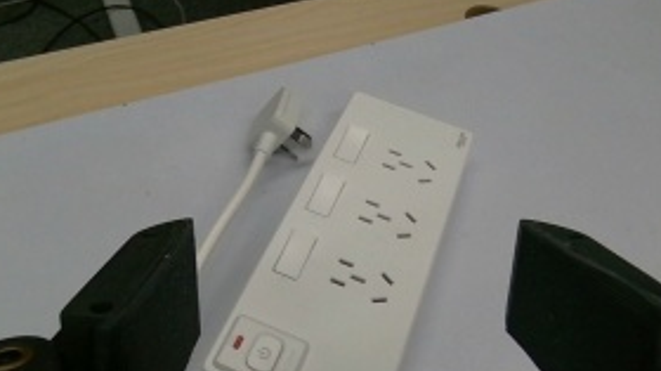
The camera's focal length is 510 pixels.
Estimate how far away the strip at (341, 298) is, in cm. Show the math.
Physical size ≈ 8.5 cm
Edge pixels: (256, 268), (412, 324)
Apparent size = sqrt((412 - 256)^2 + (324 - 268)^2) = 166 px
Depth = focal length * physical size / apparent size = 510 * 8.5 / 166 = 26.1 cm
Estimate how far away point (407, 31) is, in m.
0.45
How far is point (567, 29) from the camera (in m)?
0.46
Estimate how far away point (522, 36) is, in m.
0.44
